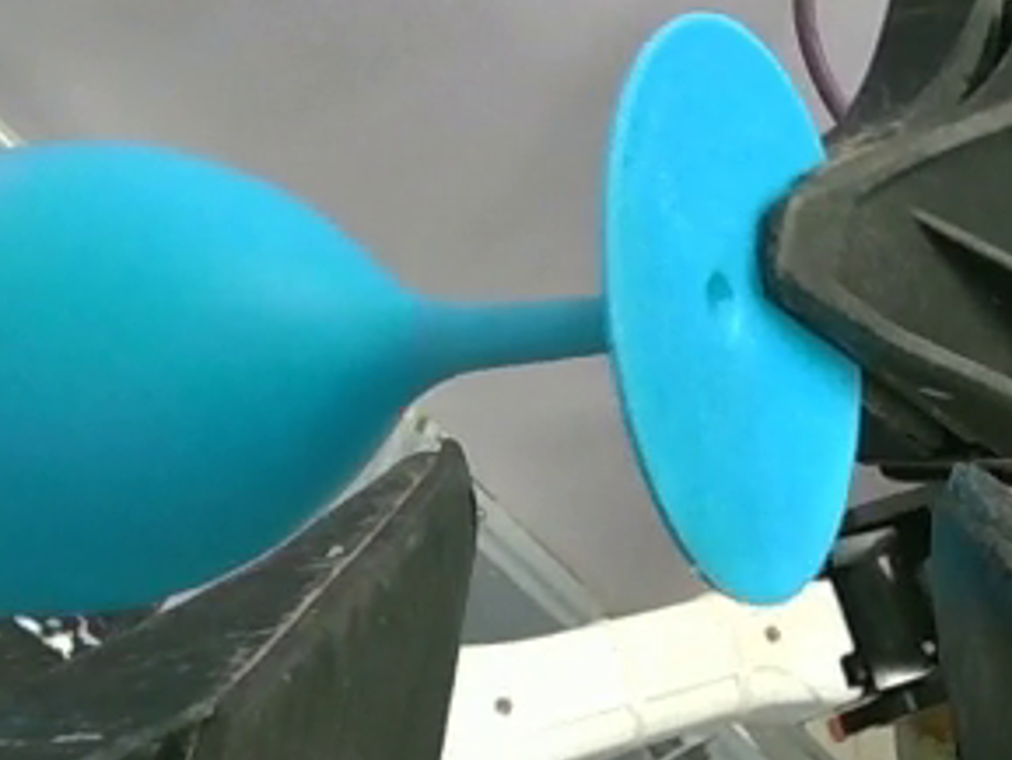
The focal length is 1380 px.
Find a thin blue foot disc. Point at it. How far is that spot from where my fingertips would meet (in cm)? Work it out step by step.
Where the fingertips would meet: at (693, 478), depth ≈ 14.9 cm
Thin blue foot disc: at (740, 401), depth ≈ 16.8 cm
Forward = object depth - fingertip depth = 16.8 - 14.9 = 1.9 cm
Right of the fingertips ≈ 0.6 cm
Down from the fingertips ≈ -0.7 cm
Straight-line distance = √(forward² + right² + down²) = √(1.9² + 0.6² + (-0.7)²) = 2.1 cm
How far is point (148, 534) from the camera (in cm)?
18.6
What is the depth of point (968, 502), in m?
0.128
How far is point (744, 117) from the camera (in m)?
0.180
